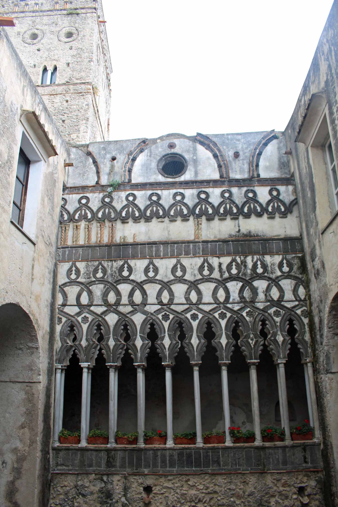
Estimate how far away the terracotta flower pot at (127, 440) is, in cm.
815.6
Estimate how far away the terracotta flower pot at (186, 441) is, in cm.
812.5
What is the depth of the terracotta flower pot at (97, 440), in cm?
823.4
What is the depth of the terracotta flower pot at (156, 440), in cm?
814.1
